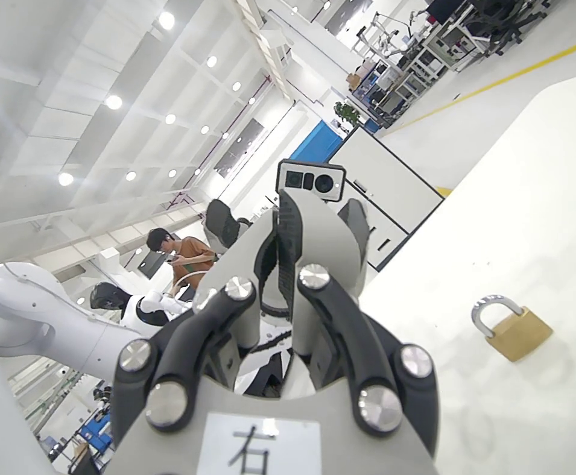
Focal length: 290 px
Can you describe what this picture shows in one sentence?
A robot gripper with closed fingers is seen up close beside a white table with a brass padlock on it, with people and equipment in a bright workshop behind.

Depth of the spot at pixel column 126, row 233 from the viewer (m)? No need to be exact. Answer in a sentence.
Judging by eye, the spot at pixel column 126, row 233 is 6.4m from the camera.

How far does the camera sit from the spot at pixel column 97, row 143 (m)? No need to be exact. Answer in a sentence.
The scene depth at the spot at pixel column 97, row 143 is 4.4m.

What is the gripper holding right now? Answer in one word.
Nothing

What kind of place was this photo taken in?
It looks like a large, bright indoor workshop or lab with a white ceiling and many round lights.

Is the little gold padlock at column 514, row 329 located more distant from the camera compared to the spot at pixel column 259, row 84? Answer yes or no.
no

